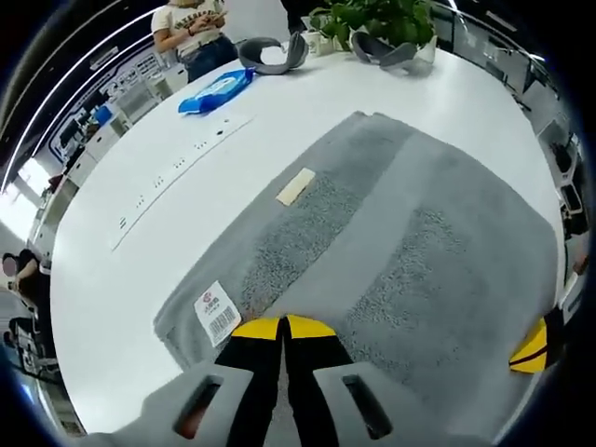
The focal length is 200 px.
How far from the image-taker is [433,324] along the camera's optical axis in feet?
0.320

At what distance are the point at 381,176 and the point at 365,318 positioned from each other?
12.4cm

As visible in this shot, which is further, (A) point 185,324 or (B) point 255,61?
(B) point 255,61

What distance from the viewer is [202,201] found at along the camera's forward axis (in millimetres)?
195

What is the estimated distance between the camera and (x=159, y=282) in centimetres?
15.8

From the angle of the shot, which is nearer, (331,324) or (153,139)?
(331,324)

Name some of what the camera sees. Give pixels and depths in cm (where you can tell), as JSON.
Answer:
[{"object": "potted plant", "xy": [373, 23]}, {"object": "small cream label", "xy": [296, 186], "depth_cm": 17.8}, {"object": "person standing", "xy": [190, 28]}, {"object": "white table", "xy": [139, 279], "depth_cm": 16.5}, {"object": "white barcode tag", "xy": [218, 311], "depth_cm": 13.3}, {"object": "grey towel", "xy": [400, 233], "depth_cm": 13.5}]

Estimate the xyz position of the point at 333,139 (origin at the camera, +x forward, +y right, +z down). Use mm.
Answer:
(202, 48, -98)

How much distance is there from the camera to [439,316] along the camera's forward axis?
0.099 meters

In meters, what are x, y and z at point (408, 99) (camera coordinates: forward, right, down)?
(0.233, 0.196, -0.213)

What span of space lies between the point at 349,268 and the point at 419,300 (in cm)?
5.8

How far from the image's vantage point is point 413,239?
130 millimetres

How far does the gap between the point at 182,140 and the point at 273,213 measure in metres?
0.251

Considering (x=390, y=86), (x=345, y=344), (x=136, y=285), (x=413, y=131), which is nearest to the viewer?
(x=345, y=344)

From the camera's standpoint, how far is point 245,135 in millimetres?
240

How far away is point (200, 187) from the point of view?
207mm

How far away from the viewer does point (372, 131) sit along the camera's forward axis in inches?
7.81

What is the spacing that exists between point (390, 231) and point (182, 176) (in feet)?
0.809
